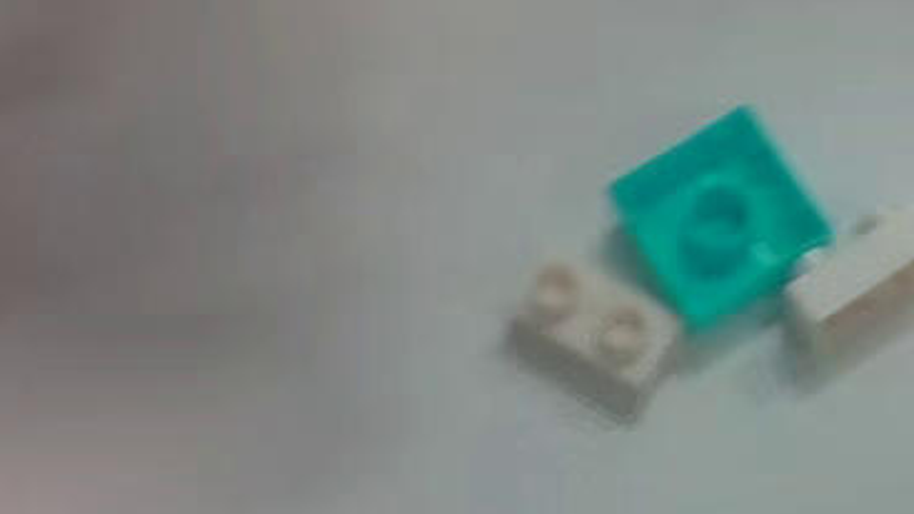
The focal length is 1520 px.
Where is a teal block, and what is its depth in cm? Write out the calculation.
Position in the image: (717, 215)
Opposite edges: (676, 146), (767, 293)
Size in pixels = √((767 − 676)² + (293 − 146)²) = 173 px
True size ≈ 3.3 cm
Depth = focal length × true size / size in pixels = 1520 × 3.3 / 173 = 29.0 cm
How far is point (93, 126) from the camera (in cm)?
31.2
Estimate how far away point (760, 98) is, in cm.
30.3
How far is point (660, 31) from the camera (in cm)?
30.8
